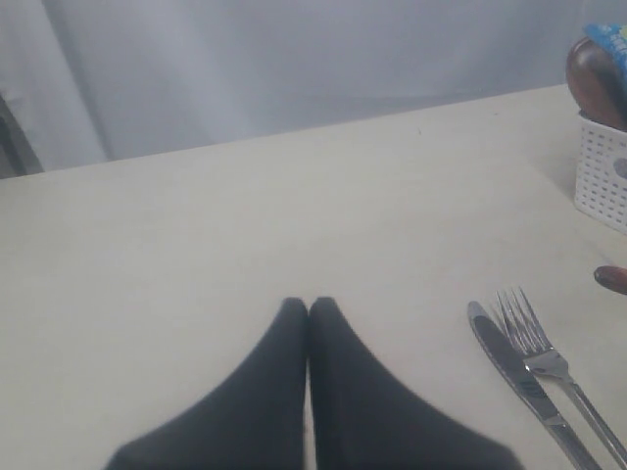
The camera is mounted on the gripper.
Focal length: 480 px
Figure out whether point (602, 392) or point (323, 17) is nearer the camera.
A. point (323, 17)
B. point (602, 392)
B
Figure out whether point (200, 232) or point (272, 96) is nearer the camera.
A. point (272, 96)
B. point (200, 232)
B
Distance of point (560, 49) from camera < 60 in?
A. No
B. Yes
B
